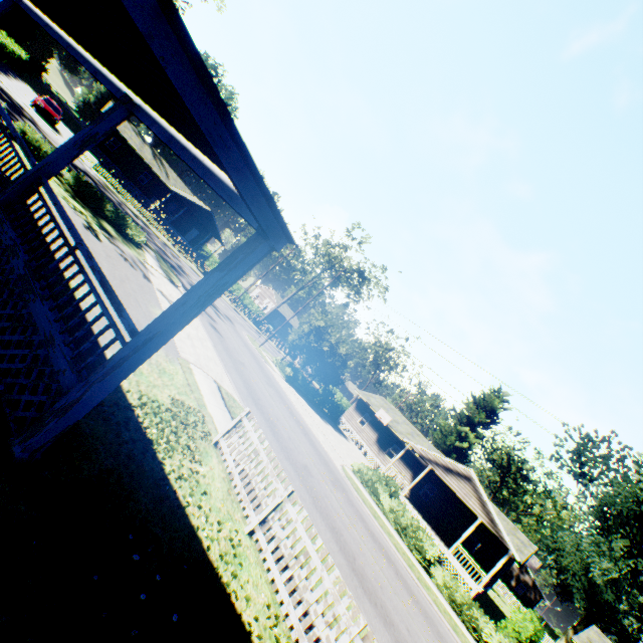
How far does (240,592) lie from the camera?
5352 mm

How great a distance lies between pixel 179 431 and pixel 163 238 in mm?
31993

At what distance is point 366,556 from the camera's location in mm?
11828

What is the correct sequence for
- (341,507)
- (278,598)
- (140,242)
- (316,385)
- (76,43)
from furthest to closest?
(316,385), (140,242), (341,507), (76,43), (278,598)

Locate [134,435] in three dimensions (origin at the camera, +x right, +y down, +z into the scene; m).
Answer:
(-3.57, 2.17, 6.12)

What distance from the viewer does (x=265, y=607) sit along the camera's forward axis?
557 cm

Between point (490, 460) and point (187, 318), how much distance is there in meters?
72.0

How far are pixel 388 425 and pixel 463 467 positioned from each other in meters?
10.1

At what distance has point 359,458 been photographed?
3169 centimetres

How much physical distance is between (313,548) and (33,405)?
5.17m

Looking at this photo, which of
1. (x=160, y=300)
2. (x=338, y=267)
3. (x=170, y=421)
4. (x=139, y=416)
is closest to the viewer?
(x=139, y=416)

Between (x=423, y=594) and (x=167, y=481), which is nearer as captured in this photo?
(x=167, y=481)

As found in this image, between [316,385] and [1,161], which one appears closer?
[1,161]

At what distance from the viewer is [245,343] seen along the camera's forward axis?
27.1 meters

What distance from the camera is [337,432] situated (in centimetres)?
3284

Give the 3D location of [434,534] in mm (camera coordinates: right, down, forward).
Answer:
(8762, 16550, 24922)

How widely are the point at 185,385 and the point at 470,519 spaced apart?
2995 centimetres

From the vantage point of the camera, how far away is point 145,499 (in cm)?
515

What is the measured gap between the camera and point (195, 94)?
2.58 m

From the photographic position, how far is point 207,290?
4.16 meters

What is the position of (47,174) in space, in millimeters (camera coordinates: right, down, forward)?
(-5366, -2885, 6301)

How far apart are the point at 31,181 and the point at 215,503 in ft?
24.0

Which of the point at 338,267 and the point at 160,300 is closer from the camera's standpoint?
the point at 160,300
